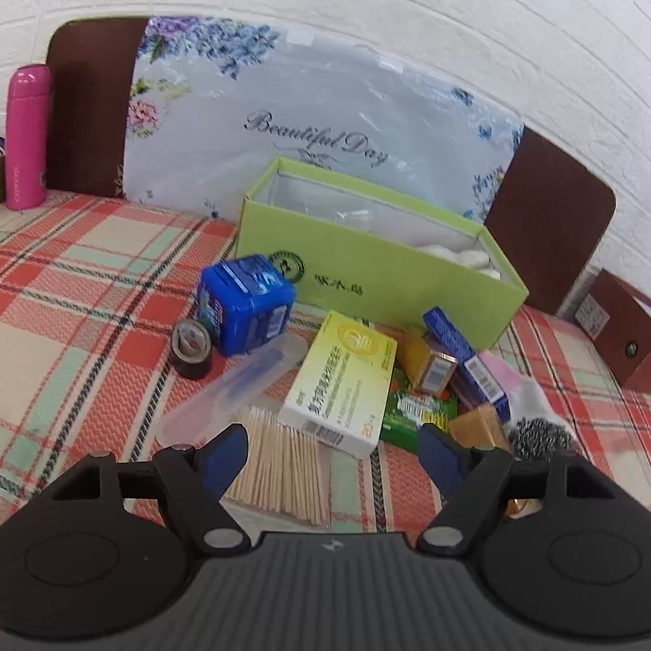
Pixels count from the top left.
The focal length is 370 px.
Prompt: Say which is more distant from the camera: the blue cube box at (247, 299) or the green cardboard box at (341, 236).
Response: green cardboard box

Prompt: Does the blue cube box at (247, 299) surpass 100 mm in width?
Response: no

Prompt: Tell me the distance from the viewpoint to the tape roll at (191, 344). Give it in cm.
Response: 25.1

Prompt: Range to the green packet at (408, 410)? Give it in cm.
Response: 26.4

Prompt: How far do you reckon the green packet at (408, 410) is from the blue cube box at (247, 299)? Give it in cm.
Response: 13.9

